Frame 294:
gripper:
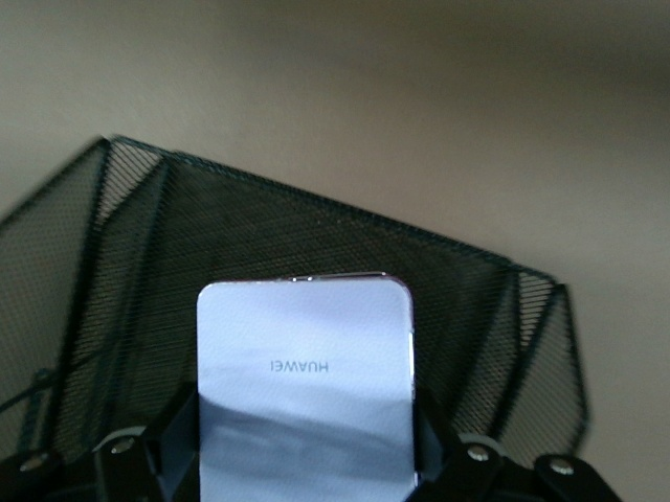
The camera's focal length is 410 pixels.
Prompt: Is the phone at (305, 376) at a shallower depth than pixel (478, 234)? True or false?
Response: true

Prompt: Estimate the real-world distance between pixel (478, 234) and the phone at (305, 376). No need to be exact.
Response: about 178 mm

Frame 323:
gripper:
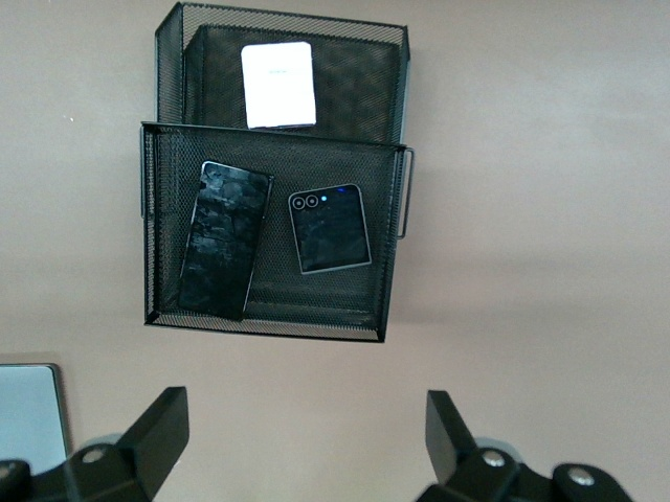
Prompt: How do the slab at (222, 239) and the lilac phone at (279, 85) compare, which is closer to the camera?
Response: the slab

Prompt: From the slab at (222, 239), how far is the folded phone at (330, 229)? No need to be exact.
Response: about 109 mm

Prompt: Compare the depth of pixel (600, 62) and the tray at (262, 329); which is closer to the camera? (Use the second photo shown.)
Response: the tray at (262, 329)

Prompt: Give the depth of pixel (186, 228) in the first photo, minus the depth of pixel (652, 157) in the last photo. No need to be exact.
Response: -260 mm

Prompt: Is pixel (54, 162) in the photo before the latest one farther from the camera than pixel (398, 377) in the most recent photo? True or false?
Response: false

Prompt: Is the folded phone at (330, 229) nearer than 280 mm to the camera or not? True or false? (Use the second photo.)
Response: false

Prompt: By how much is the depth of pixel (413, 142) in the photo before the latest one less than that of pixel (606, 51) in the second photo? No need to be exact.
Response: 240 mm

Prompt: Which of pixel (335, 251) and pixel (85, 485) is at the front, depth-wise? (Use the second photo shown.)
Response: pixel (85, 485)

